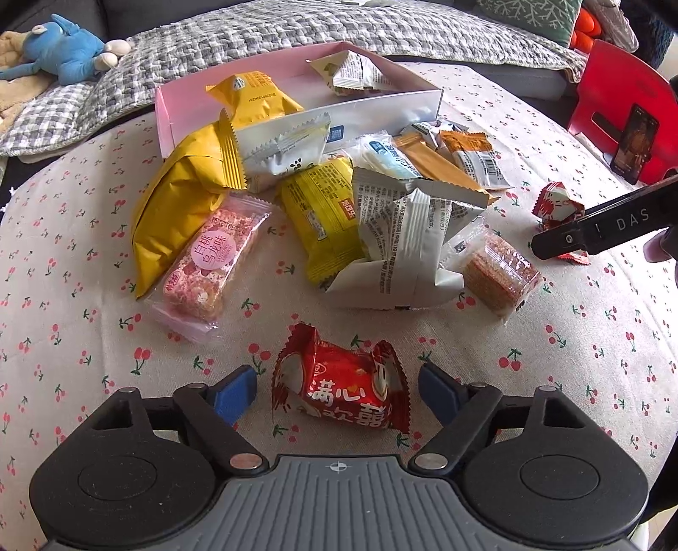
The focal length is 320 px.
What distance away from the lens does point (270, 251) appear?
20.1 cm

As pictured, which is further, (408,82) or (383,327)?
(408,82)

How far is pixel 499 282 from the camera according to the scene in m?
0.160

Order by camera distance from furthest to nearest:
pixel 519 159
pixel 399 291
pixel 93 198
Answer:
pixel 519 159 → pixel 93 198 → pixel 399 291

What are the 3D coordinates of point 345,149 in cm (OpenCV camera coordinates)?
(0.4, -11.1, 22.7)

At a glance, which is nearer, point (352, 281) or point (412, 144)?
point (352, 281)

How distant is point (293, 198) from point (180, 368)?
126 mm

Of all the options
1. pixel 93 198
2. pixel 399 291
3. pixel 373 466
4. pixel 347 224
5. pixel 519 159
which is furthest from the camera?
pixel 519 159

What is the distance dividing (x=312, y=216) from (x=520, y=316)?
14.3cm

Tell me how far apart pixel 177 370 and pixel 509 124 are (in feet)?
1.386

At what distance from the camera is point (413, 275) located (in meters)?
0.143

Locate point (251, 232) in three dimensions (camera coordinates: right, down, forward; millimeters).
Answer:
(-53, -37, 185)

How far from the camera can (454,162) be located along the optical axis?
9.70 inches

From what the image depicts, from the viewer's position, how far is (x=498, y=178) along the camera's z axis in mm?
236

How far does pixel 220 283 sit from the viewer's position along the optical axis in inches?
6.47

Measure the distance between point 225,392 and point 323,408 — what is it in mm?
41

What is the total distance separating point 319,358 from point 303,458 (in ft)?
0.232

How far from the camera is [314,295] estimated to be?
18.5cm

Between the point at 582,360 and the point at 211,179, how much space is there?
9.71 inches

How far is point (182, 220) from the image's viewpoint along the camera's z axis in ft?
0.545

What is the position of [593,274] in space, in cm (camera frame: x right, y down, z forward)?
(20.5, -1.5, 19.4)

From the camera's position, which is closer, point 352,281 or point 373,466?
point 373,466

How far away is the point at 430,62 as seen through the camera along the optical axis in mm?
419
